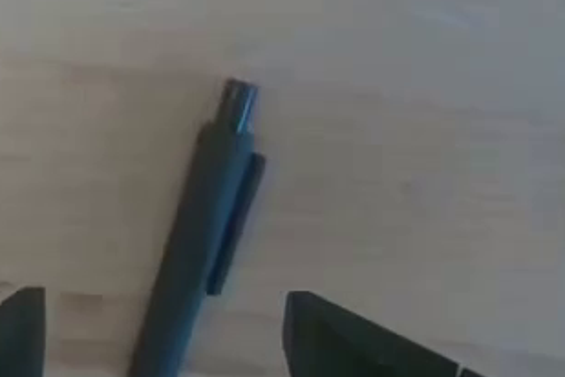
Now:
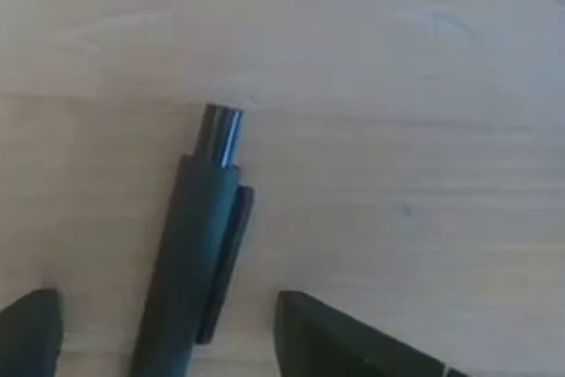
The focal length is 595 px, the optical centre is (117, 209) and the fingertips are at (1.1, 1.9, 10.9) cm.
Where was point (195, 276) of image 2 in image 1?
[208, 236]
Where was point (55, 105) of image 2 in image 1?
[100, 73]
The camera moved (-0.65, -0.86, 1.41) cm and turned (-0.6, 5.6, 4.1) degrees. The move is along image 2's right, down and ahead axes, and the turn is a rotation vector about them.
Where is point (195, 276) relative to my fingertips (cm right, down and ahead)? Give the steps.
In image 1: (208, 236)
Lens distortion: small
With the camera's turn undone = (208, 236) rotated by (0.6, -5.6, -4.1) degrees = (151, 225)
Parallax in y = 225 − 276 = -51 px
Pixels from centre = 225 − 209 = 16 px
Depth = (focal length × move down − pixels from centre × move ahead) / parallax = (595 × (-0.86) − 16 × 1.41) / (-51) = (-511.7 − 22.56) / (-51) = -534.26 / (-51) = 10.5 cm
Right of the camera = (x − centre x) × depth / focal length = (195 − 117) × 10.5 / 595 = 1.4 cm
Down from the camera = (y − centre y) × depth / focal length = (276 − 209) × 10.5 / 595 = 1.2 cm
From the fingertips = (right, down, depth) − fingertips = (1.4, 1.2, 10.5) − (1.1, 1.9, 10.9) = (0.3, -0.7, -0.4) cm
Between the fingers? yes
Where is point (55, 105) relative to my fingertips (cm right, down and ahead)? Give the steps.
In image 1: (100, 73)
Lens distortion: small
With the camera's turn undone = (100, 73) rotated by (0.6, -5.6, -4.1) degrees = (31, 69)
Parallax in y = 69 − 105 = -36 px
Pixels from centre = 69 − 209 = -140 px
Depth = (focal length × move down − pixels from centre × move ahead) / parallax = (595 × (-0.86) − (-140) × 1.41) / (-36) = (-511.7 − (-197.4)) / (-36) = -314.3 / (-36) = 8.7 cm
Right of the camera = (x − centre x) × depth / focal length = (55 − 117) × 8.7 / 595 = -0.9 cm
Down from the camera = (y − centre y) × depth / focal length = (105 − 209) × 8.7 / 595 = -1.5 cm
From the fingertips = (right, down, depth) − fingertips = (-0.9, -1.5, 8.7) − (1.1, 1.9, 10.9) = (-2.0, -3.4, -2.2) cm
Between the fingers? no
